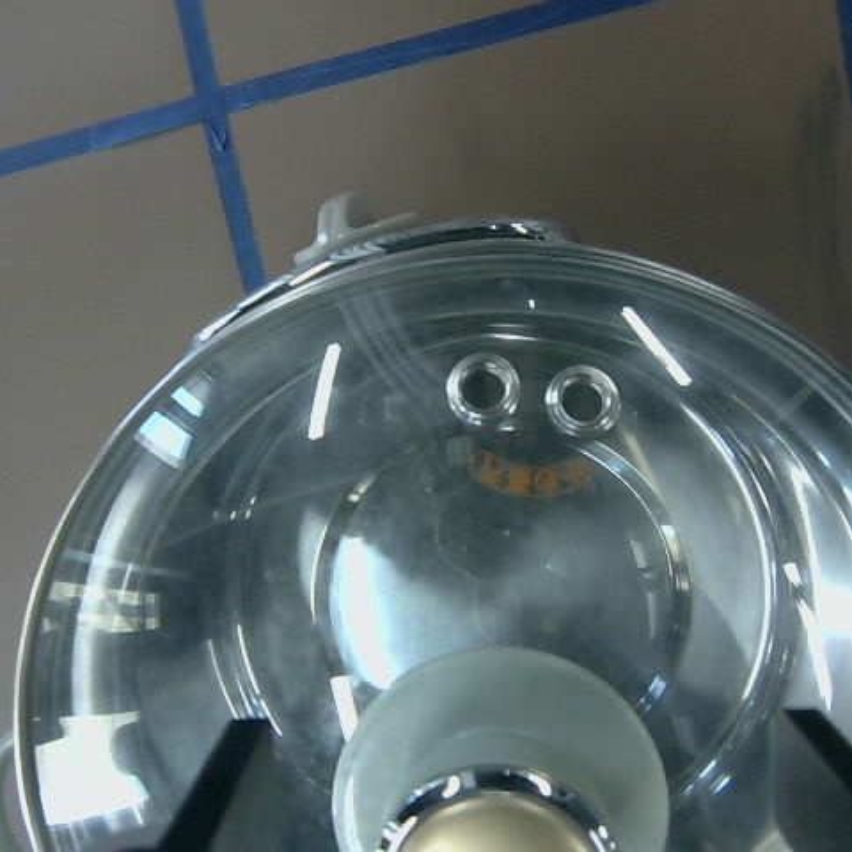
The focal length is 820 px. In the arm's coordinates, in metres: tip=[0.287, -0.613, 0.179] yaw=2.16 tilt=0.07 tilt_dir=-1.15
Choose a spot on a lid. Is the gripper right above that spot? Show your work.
Lid: at (323, 554)
Going straight down, the gripper lands at: (518, 729)
Gap right in the image ≈ -0.062 m
Gap up in the image ≈ 0.011 m
Image right, in the arm's axes = (cos(yaw), sin(yaw)) = (cos(2.16), sin(2.16)) = (-0.556, 0.831)
Image up, in the arm's axes = (-sin(yaw), cos(yaw)) = (-0.831, -0.556)
Move = gap right × image right + gap up × image up = -0.062 × (-0.556, 0.831) + 0.011 × (-0.831, -0.556) = (0.025, -0.058) m
Goal = tip + move = (0.287, -0.613) + (0.025, -0.058) = (0.312, -0.671) m
Distance to move = √(0.025² + (-0.058)²) = 0.063 m
Lined up (within 0.02 m)? 0.063 ≥ 0.02, so no
